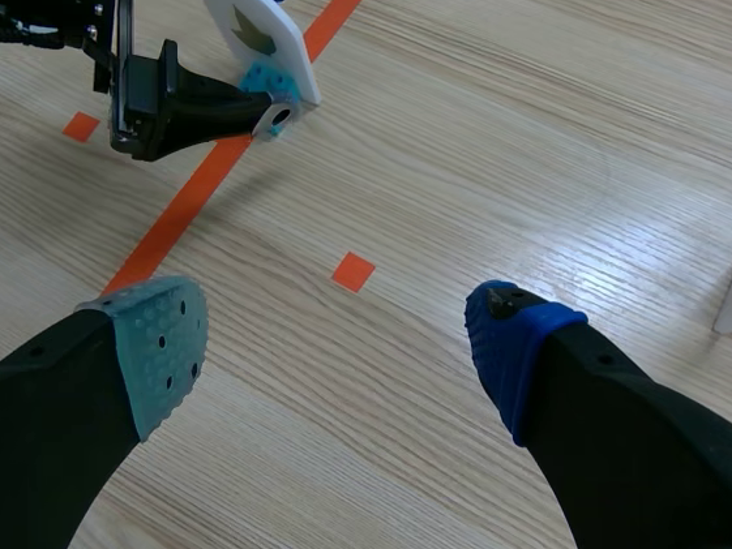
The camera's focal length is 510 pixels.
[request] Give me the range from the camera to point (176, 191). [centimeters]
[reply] 33.6 centimeters
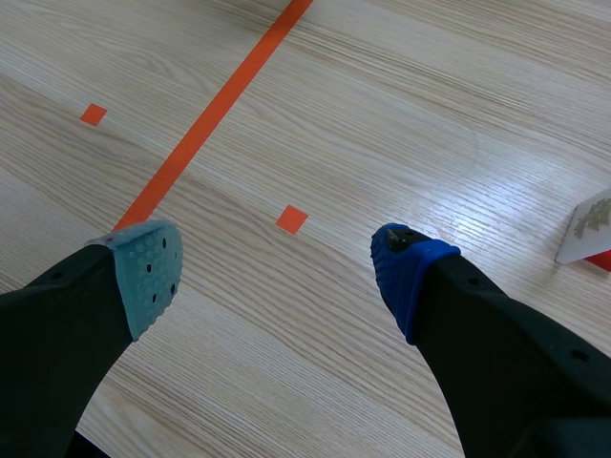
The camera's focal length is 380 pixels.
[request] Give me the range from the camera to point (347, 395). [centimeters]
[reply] 26.3 centimeters
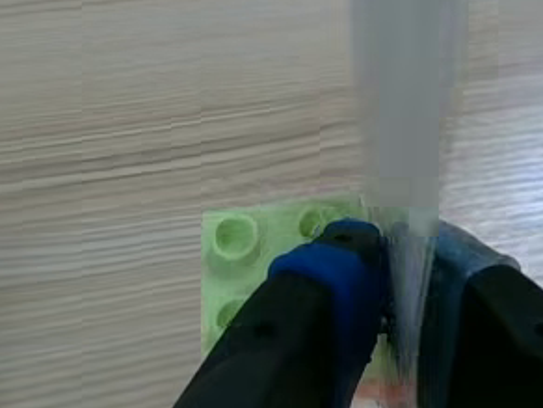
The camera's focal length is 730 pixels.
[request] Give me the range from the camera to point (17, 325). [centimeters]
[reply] 21.1 centimeters
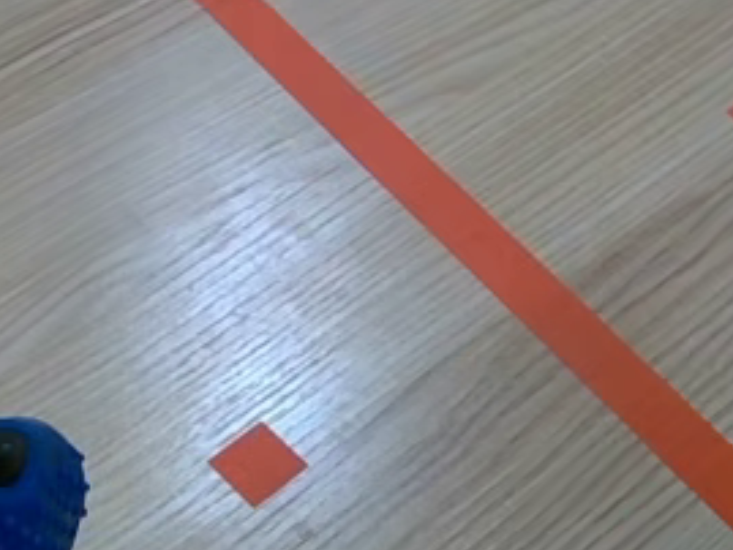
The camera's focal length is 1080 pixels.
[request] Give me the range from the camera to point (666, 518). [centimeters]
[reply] 29.2 centimeters
